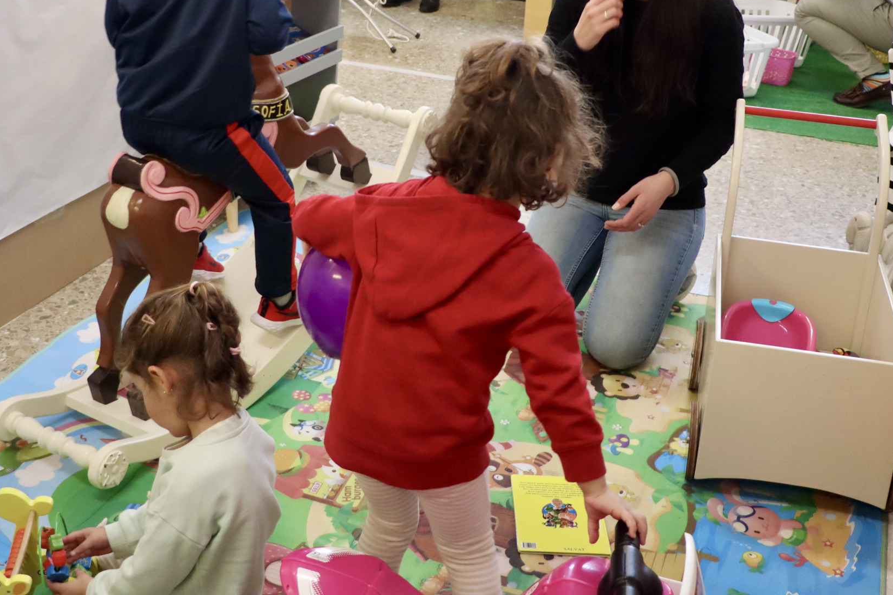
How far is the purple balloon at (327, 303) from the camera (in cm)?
178.7
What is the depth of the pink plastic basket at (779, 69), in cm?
484.4
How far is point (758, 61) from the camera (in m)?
4.613
